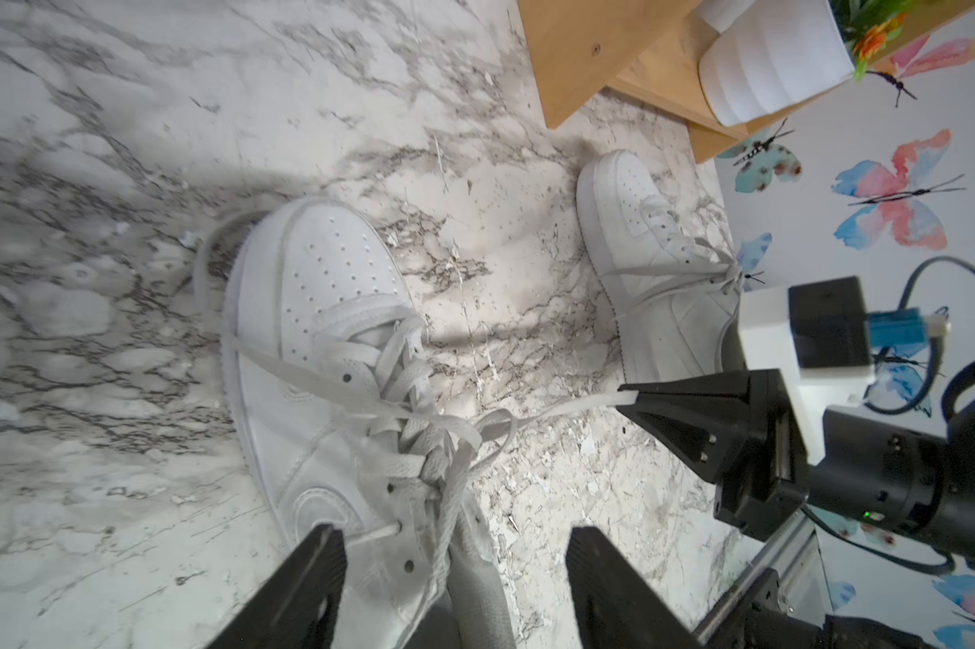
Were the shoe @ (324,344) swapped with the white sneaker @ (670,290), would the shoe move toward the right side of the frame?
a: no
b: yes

b: yes

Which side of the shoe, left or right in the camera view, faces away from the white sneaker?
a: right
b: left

b: left

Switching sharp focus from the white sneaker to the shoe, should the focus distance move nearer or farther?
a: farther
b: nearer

b: nearer

